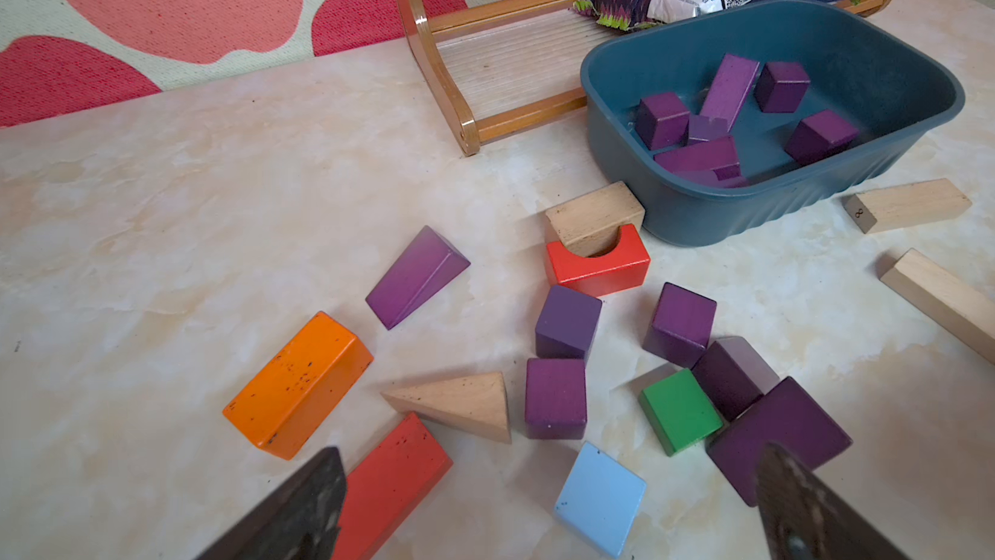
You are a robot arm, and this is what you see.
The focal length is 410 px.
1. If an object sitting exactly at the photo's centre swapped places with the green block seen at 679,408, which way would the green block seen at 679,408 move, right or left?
left
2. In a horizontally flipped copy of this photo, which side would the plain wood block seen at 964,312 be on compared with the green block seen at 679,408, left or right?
left
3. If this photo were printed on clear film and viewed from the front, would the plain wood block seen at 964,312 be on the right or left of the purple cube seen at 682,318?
right
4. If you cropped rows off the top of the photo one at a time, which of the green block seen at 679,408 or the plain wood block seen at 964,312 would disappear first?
the plain wood block
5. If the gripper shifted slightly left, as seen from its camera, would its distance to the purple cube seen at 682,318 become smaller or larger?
larger
